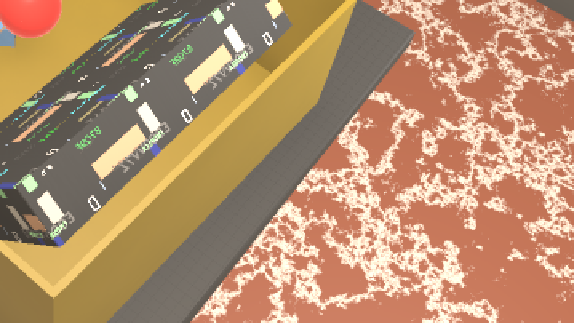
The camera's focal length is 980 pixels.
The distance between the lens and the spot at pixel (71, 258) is 90.5 centimeters.
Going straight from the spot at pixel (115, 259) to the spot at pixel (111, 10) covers 37.9 centimeters.
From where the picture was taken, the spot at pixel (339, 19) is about 90.8 centimeters away.
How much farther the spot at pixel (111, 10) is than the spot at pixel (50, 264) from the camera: 16.6 centimeters.
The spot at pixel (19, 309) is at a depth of 78.3 centimeters.
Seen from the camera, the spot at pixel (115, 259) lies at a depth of 78.2 centimeters.
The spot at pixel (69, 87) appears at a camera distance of 89.2 centimeters.
